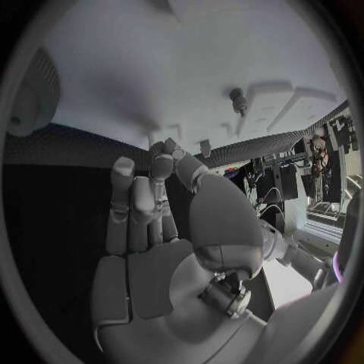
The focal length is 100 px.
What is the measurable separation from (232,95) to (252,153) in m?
0.403

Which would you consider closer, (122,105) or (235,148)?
(122,105)

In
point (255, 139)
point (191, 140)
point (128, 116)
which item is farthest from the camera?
point (255, 139)

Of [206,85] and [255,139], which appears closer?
[206,85]

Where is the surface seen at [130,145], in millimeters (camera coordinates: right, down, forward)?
(-77, -46, 144)

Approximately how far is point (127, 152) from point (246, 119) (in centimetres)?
19.2

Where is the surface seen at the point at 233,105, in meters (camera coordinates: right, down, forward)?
(0.050, -0.058, 0.077)

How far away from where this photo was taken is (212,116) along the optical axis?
110 mm

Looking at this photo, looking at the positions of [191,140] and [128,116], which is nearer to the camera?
[128,116]

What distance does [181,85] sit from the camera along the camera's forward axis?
0.214ft

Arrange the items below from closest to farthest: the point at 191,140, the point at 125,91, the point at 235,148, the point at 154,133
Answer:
the point at 125,91
the point at 154,133
the point at 191,140
the point at 235,148

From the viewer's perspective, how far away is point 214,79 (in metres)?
0.061

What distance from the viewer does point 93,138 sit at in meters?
0.096

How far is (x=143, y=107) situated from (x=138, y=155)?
0.417 ft

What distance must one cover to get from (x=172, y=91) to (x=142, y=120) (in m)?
0.043

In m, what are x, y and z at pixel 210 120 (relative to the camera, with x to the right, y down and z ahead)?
(0.040, -0.063, 0.120)

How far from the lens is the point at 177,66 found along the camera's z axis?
0.050m

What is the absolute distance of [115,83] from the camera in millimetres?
48

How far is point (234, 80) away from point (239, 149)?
268 mm

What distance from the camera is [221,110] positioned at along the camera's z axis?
10.0 centimetres

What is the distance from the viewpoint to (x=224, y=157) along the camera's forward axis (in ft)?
1.292

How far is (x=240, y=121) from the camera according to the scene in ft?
0.398

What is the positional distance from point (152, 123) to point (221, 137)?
0.132m
